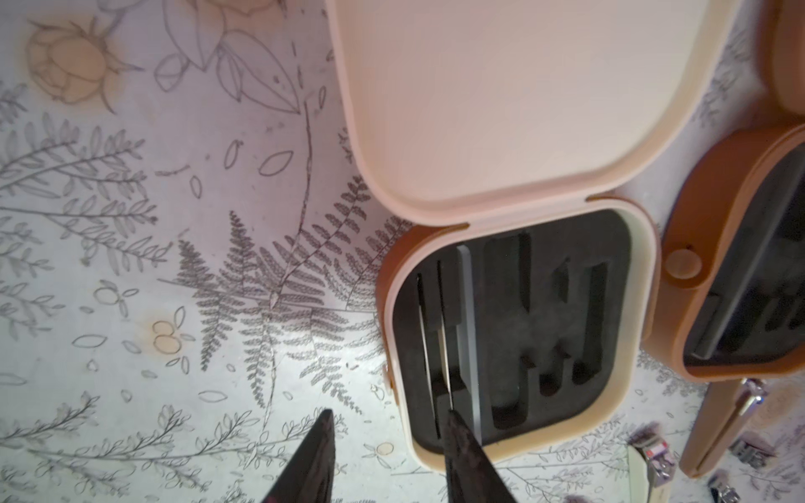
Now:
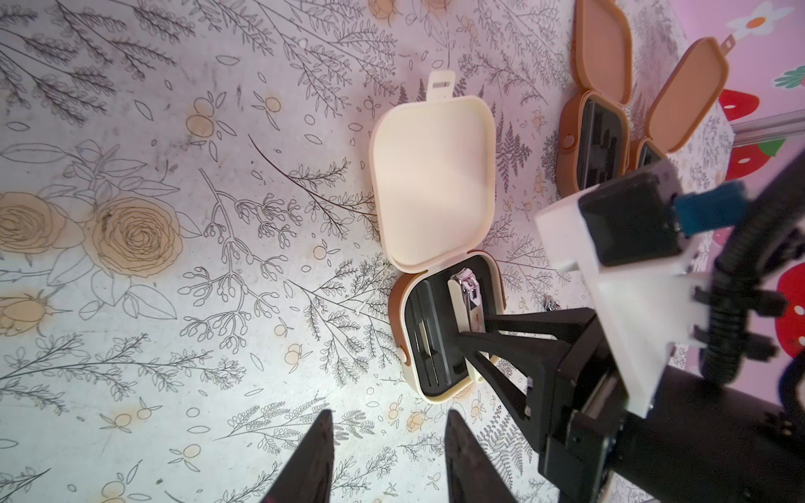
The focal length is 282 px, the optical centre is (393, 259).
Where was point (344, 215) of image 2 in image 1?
[113, 467]
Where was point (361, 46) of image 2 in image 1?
[41, 187]
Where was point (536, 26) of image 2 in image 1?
out of view
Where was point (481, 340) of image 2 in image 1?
moved
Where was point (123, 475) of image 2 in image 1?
out of view
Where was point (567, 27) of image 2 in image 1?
out of view
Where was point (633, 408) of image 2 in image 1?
out of view
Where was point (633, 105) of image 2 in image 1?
out of view
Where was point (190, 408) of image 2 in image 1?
out of view
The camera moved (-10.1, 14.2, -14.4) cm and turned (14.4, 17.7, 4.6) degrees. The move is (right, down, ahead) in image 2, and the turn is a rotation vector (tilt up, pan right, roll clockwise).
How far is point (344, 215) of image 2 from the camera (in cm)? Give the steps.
Match in image 1: (113, 467)
Lens distortion: small, but non-square pixels can throw off triangulation
Estimated depth ≈ 19.6 cm
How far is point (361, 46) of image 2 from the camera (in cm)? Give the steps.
Match in image 1: (41, 187)
Lens distortion: small, but non-square pixels can throw off triangulation
Estimated depth ≈ 19.2 cm
